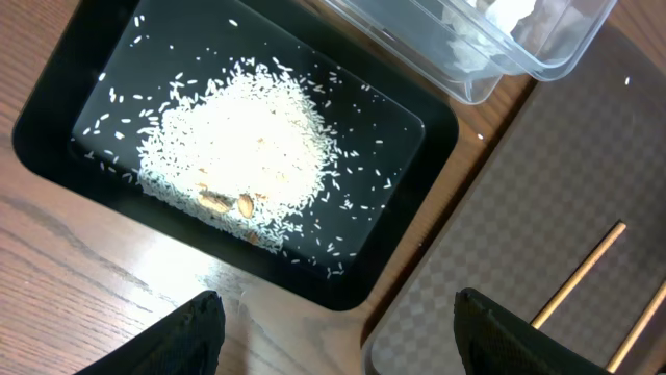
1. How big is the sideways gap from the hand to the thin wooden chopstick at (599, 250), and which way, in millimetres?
Roughly 283 mm to the right for the thin wooden chopstick at (599, 250).
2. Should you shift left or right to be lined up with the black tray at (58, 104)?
Left, as far as I can tell.
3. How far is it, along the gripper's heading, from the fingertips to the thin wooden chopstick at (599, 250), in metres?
0.223 m more.
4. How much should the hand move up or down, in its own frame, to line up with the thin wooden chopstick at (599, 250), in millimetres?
For the arm to point straight at the thin wooden chopstick at (599, 250), its up/down shift in the gripper's frame is 145 mm down.
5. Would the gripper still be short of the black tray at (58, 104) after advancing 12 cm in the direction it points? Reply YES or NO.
YES
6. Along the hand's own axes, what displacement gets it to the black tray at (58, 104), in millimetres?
The TCP reaches the black tray at (58, 104) after a tool-frame translation of 191 mm to the left, 23 mm up and 161 mm forward.
